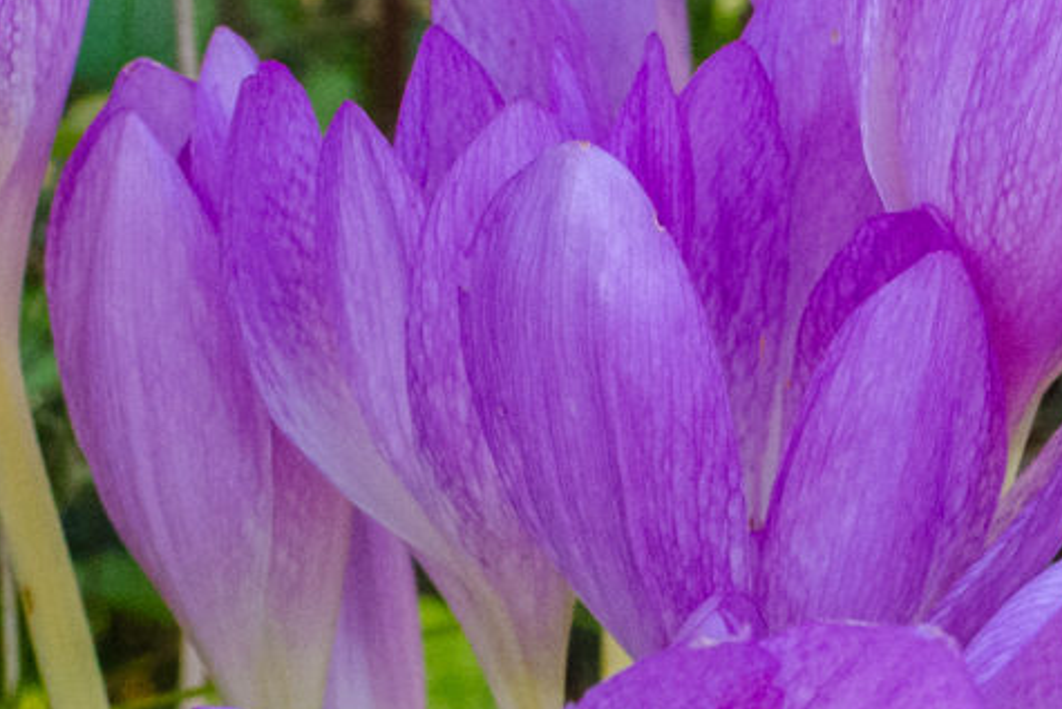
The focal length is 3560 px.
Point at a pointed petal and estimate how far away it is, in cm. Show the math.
Pixel: (607, 396)
Opposite edges: (542, 157), (671, 634)
Size in the image = √((671 - 542)² + (634 - 157)²) = 494 px
Real size ≈ 3.8 cm
Depth = focal length · real size / size in the image = 3560 · 3.8 / 494 = 27.4 cm
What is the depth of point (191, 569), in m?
0.33
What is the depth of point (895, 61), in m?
0.29
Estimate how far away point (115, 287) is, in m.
0.32
